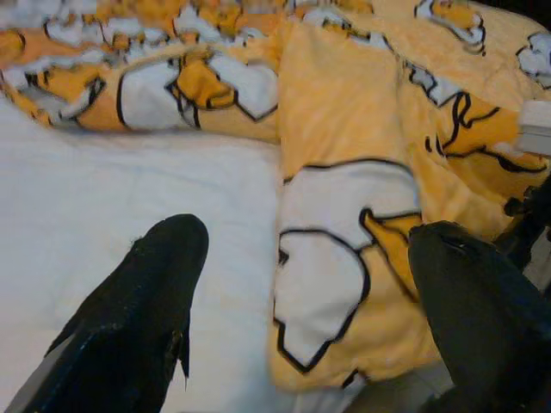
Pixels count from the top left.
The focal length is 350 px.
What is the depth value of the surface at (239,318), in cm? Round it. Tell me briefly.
The surface at (239,318) appears at a camera distance of 29cm.
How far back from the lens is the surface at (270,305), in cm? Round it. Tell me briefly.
The distance between the lens and the surface at (270,305) is 30cm.
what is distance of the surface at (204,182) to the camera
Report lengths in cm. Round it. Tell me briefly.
The surface at (204,182) appears at a camera distance of 38cm.
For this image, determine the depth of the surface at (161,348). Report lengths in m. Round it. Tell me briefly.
The distance from the camera to the surface at (161,348) is 0.07m.
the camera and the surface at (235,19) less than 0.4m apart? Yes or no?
no
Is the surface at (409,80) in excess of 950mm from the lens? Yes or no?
no
